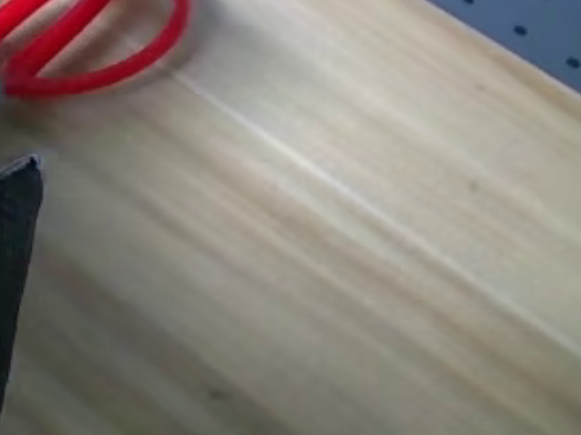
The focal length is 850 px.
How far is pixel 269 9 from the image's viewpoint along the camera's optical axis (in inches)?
13.72

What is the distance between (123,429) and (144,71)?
13.8 centimetres

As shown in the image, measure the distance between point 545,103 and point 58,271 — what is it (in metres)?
0.197

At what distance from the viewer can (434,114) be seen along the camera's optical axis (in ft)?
1.100

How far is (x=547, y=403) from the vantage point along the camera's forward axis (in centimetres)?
29.2

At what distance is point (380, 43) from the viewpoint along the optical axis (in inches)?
13.61

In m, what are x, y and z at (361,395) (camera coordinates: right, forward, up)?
(0.023, 0.287, -0.058)

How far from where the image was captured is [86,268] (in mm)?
297

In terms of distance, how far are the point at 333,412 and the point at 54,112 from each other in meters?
0.151

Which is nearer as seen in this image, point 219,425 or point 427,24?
point 219,425

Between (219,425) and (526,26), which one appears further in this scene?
(526,26)

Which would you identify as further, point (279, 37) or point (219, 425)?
point (279, 37)

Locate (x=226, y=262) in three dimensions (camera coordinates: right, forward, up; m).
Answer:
(-0.023, 0.304, -0.015)

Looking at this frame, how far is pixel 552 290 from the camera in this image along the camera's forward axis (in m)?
0.309

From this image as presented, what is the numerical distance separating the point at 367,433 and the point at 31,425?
10.8cm

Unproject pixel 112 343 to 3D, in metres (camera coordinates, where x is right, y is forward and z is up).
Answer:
(-0.060, 0.288, -0.042)

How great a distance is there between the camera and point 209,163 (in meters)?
0.319

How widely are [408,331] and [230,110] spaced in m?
0.107

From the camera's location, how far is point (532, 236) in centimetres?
31.8

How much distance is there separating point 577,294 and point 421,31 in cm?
12.2

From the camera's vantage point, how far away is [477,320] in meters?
0.302
